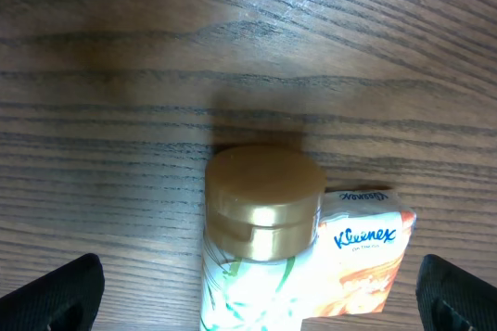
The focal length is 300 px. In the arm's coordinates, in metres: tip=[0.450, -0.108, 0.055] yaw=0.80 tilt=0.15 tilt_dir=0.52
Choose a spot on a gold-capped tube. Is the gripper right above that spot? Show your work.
Gold-capped tube: at (262, 197)
Going straight down, the gripper lands at: (246, 240)
Gap right in the picture ≈ 0.006 m
Gap up in the picture ≈ 0.015 m
Picture right, in the arm's axes = (cos(yaw), sin(yaw)) = (cos(0.80), sin(0.80)) = (0.697, 0.717)
Picture up, in the arm's axes = (-sin(yaw), cos(yaw)) = (-0.717, 0.697)
Move = gap right × picture right + gap up × picture up = 0.006 × (0.697, 0.717) + 0.015 × (-0.717, 0.697) = (-0.007, 0.015) m
New position = tip + move = (0.450, -0.108) + (-0.007, 0.015) = (0.443, -0.093) m
Distance to move = √((-0.007)² + 0.015²) = 0.017 m
Lined up (within 0.02 m)? 0.017 < 0.02, so yes
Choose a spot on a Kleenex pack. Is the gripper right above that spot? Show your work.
Kleenex pack: at (360, 257)
Going straight down, the gripper lands at: (246, 240)
Gap right in the picture ≈ 0.058 m
Gap up in the picture ≈ -0.034 m
Picture right, in the arm's axes = (cos(yaw), sin(yaw)) = (cos(0.80), sin(0.80)) = (0.697, 0.717)
Picture up, in the arm's axes = (-sin(yaw), cos(yaw)) = (-0.717, 0.697)
Move = gap right × picture right + gap up × picture up = 0.058 × (0.697, 0.717) + (-0.034) × (-0.717, 0.697) = (0.065, 0.018) m
New position = tip + move = (0.450, -0.108) + (0.065, 0.018) = (0.515, -0.090) m
Distance to move = √(0.065² + 0.018²) = 0.067 m
Lined up (within 0.02 m)? 0.067 ≥ 0.02, so no
